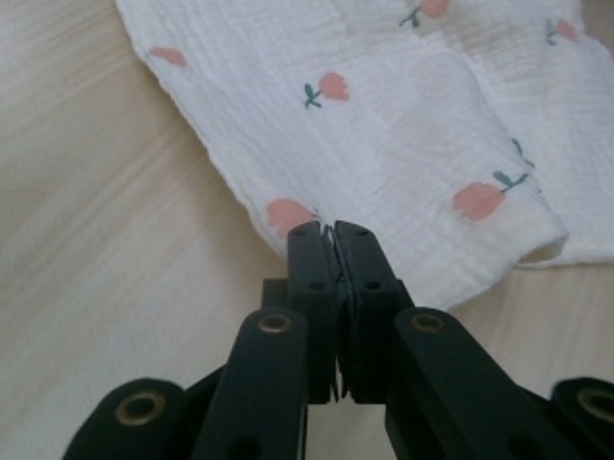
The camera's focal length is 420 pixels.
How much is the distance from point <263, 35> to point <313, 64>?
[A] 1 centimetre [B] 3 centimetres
[B] 3 centimetres
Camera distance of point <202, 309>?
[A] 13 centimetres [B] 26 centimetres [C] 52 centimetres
[A] 13 centimetres
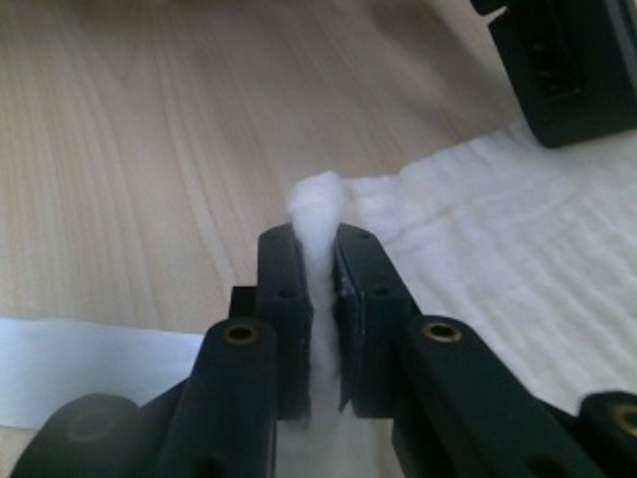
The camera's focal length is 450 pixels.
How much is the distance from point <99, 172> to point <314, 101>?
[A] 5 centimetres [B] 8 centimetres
[B] 8 centimetres
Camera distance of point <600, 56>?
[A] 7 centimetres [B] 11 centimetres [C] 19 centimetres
[B] 11 centimetres
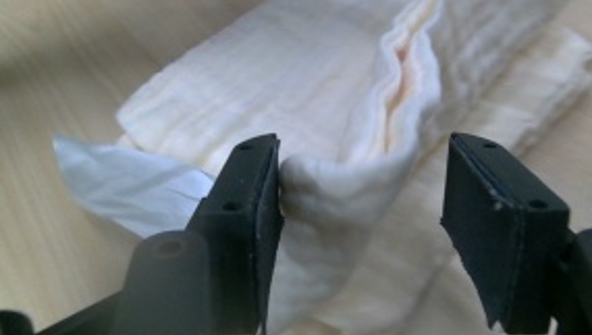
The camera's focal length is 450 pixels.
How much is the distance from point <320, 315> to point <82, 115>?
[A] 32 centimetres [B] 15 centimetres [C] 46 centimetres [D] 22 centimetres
[B] 15 centimetres
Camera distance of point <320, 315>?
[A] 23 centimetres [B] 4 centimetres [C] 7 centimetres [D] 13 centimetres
[D] 13 centimetres
